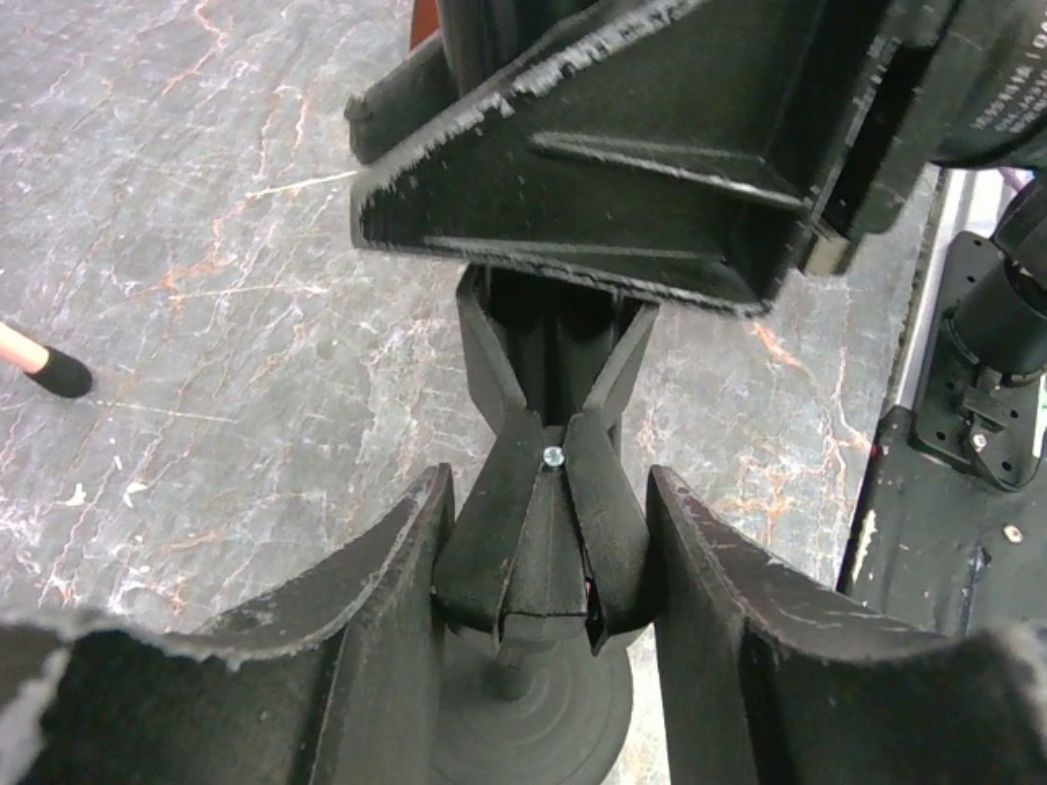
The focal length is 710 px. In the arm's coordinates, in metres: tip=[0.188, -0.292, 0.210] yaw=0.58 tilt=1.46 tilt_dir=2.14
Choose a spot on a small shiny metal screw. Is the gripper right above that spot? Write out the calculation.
Small shiny metal screw: at (552, 458)
Where the gripper would land: (508, 680)
Gap right in the picture ≈ -0.002 m
Gap up in the picture ≈ -0.002 m
Picture right, in the arm's axes = (cos(yaw), sin(yaw)) = (cos(0.58), sin(0.58)) = (0.836, 0.548)
Picture up, in the arm's axes = (-sin(yaw), cos(yaw)) = (-0.548, 0.836)
Move = gap right * picture right + gap up * picture up = -0.002 * (0.836, 0.548) + (-0.002) * (-0.548, 0.836) = (-0.001, -0.003) m
Target = tip + move = (0.188, -0.292) + (-0.001, -0.003) = (0.187, -0.295) m
Distance to move = sqrt((-0.001)^2 + (-0.003)^2) = 0.003 m
Lined up (within 0.02 m)? 0.003 < 0.02, so yes
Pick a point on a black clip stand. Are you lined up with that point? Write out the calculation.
Black clip stand: at (563, 352)
Where the gripper would land: (508, 680)
Gap right in the picture ≈ 0.001 m
Gap up in the picture ≈ 0.031 m
Picture right, in the arm's axes = (cos(yaw), sin(yaw)) = (cos(0.58), sin(0.58)) = (0.836, 0.548)
Picture up, in the arm's axes = (-sin(yaw), cos(yaw)) = (-0.548, 0.836)
Move = gap right * picture right + gap up * picture up = 0.001 * (0.836, 0.548) + 0.031 * (-0.548, 0.836) = (-0.016, 0.026) m
Target = tip + move = (0.188, -0.292) + (-0.016, 0.026) = (0.172, -0.266) m
Distance to move = sqrt((-0.016)^2 + 0.026^2) = 0.031 m
Lined up (within 0.02 m)? 0.031 >= 0.02, so no
